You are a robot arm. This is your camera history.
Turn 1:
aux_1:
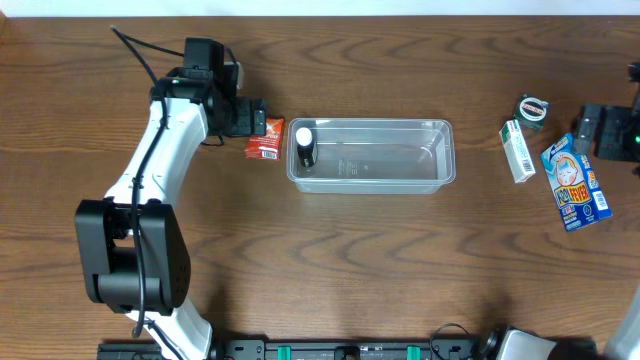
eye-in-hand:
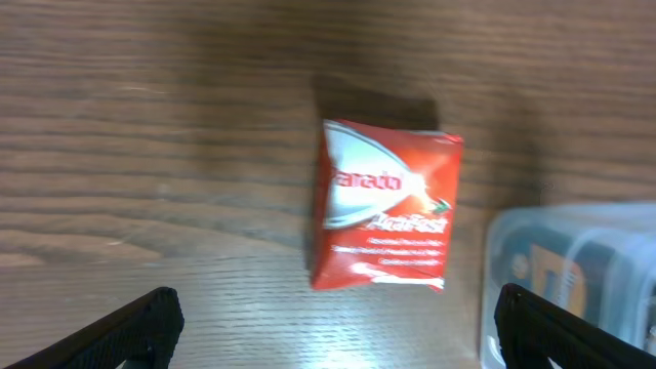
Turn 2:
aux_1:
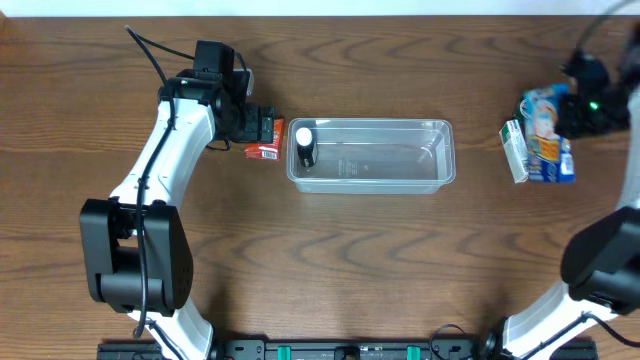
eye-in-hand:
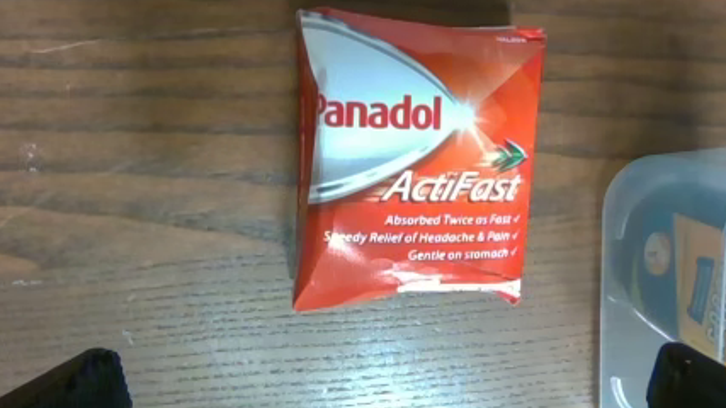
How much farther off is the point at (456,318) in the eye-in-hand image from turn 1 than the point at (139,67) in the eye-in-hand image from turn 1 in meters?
0.037

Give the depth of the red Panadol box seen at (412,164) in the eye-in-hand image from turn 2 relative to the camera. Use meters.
0.150

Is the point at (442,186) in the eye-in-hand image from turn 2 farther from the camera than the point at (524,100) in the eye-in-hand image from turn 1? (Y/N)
N

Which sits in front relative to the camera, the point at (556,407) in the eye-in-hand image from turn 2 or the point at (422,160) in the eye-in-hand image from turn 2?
point at (422,160) in the eye-in-hand image from turn 2

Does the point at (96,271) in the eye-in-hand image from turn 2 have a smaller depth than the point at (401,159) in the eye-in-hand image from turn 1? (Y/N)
N

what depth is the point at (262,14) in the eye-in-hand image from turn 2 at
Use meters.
0.173

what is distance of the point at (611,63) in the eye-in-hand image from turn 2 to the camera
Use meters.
0.188

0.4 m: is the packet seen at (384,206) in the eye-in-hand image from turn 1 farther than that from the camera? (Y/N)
N

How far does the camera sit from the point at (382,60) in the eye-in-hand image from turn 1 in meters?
0.188

